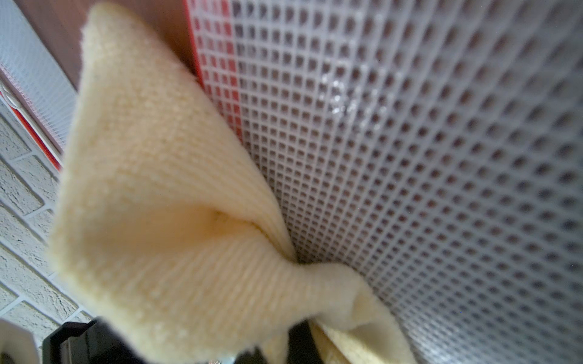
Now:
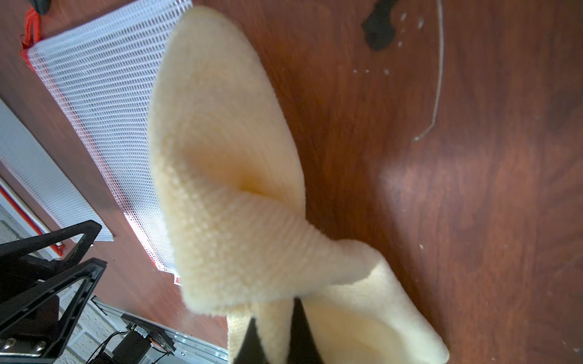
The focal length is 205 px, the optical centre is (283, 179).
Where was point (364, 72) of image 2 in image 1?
out of view
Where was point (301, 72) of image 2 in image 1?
out of view
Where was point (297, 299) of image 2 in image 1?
moved
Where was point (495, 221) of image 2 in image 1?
out of view
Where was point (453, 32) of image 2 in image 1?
out of view
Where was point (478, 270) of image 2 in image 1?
out of view
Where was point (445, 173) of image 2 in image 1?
out of view
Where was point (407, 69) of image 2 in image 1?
out of view
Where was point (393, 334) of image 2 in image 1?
out of view
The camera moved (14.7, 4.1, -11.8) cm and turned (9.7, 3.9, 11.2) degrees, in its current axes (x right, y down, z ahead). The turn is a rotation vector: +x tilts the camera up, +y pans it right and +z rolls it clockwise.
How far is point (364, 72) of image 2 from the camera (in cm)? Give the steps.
In image 1: out of view, so can't triangulate
Depth ≈ 8.3 cm
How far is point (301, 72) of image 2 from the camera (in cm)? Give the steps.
In image 1: out of view, so can't triangulate
Depth ≈ 9.2 cm
